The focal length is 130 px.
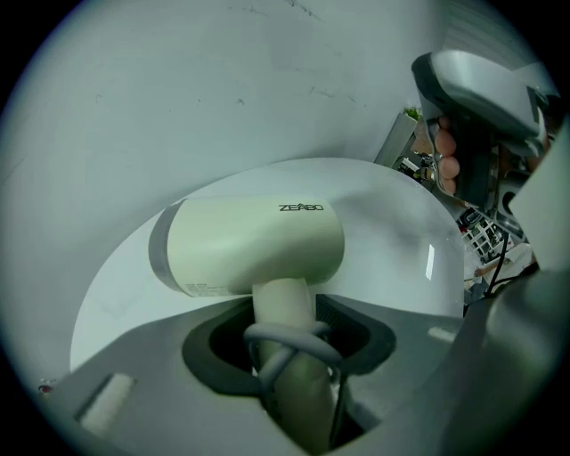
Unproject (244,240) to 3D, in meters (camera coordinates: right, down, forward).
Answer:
(-0.027, 0.008, 0.085)

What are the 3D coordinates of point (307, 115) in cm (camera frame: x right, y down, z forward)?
(4.5, -23.3, 22.8)

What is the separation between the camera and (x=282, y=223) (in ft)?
0.301

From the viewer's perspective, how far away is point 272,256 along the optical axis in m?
0.089

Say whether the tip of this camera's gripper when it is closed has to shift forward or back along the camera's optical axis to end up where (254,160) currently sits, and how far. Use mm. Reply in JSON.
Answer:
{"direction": "forward", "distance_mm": 121}

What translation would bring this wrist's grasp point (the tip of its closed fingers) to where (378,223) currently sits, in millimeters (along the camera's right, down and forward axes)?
(164, -63, 111)

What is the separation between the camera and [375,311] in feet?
0.211

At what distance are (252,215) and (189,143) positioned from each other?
0.509ft

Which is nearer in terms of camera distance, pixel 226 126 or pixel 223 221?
pixel 223 221

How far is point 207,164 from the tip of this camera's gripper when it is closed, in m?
0.209

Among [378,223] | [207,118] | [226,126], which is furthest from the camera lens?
[378,223]

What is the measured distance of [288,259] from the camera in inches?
3.61

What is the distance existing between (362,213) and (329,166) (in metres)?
0.144

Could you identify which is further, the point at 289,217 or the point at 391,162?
the point at 391,162

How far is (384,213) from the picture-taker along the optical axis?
242 millimetres

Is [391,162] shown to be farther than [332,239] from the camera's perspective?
Yes

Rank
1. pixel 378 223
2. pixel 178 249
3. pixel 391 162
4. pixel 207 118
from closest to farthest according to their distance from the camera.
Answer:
pixel 178 249 < pixel 207 118 < pixel 378 223 < pixel 391 162

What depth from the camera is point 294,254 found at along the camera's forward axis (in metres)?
0.092

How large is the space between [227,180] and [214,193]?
3.8 centimetres

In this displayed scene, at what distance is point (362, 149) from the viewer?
0.511 meters

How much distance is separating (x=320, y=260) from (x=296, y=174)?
0.202m

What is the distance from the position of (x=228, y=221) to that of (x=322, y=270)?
7.8 cm

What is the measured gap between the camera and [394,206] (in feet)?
0.880

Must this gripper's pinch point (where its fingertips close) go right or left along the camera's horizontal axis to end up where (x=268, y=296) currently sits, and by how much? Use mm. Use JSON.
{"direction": "left", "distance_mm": 20}

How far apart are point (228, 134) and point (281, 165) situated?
0.405 ft

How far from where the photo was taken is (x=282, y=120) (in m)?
0.206

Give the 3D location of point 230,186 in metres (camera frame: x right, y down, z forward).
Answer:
(-0.089, -0.066, 0.199)
